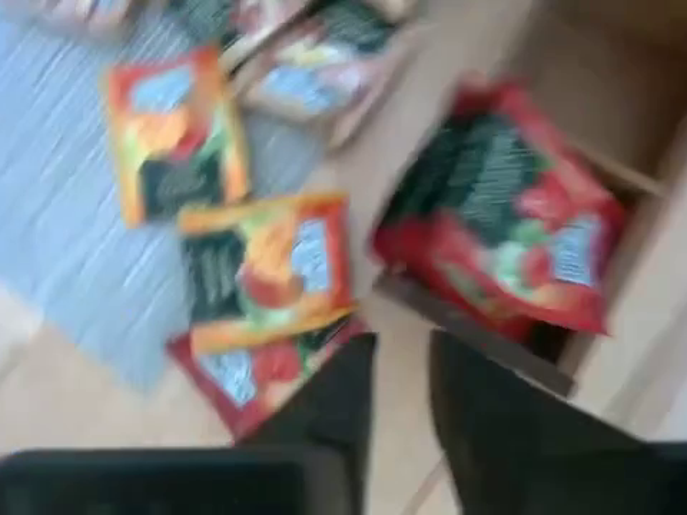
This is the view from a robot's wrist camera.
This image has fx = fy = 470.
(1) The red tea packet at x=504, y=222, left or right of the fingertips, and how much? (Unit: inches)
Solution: 1.5 inches right
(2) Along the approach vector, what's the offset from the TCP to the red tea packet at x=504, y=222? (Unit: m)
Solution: 0.045 metres
